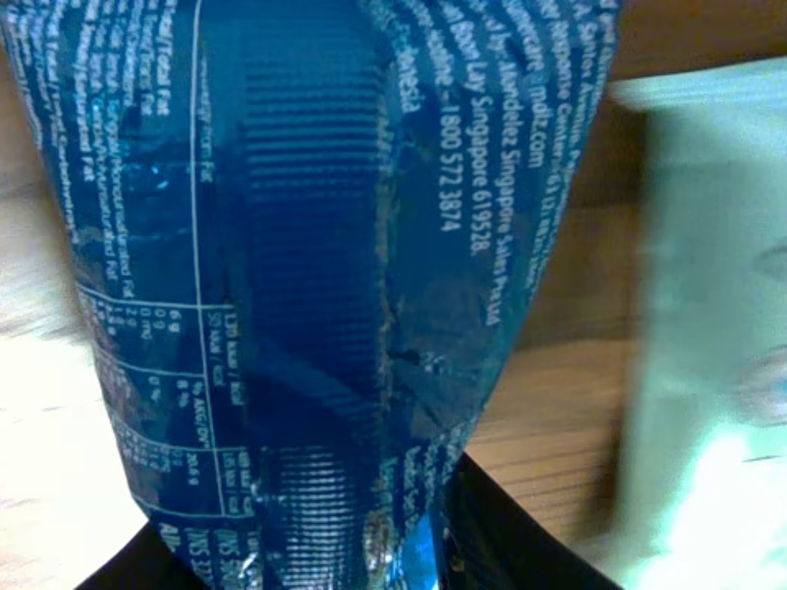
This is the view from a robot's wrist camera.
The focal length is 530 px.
Q: Setting something down next to the pale green tissue pack located at [732, 515] but not between the pale green tissue pack located at [732, 515] and the blue wrapper located at [312, 153], which side of the pale green tissue pack located at [732, 515] should it go, right or left?
A: right
Q: After exchanging the two side halves of this picture, would the left half contain the pale green tissue pack located at [732, 515]?
A: yes
